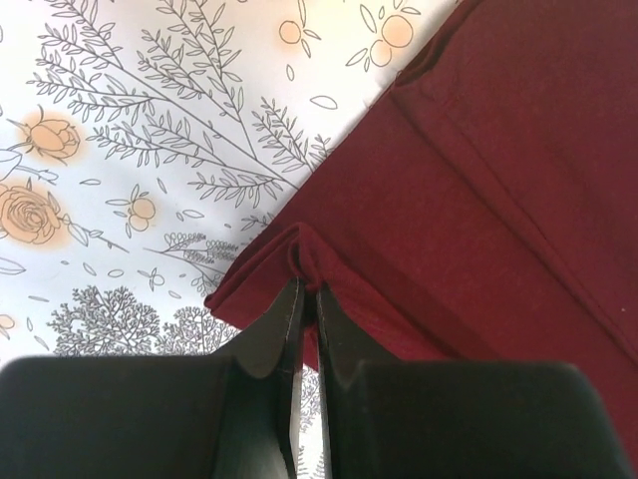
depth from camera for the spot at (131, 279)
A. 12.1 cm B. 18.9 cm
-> B
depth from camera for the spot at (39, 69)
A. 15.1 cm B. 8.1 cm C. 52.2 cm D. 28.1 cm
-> A
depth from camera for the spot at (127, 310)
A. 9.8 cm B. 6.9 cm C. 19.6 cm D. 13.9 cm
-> C
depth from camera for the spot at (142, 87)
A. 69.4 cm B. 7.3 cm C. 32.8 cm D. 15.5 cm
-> D
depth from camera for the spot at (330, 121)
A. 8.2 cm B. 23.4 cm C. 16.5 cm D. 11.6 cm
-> C
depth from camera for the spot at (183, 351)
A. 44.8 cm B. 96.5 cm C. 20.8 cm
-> C
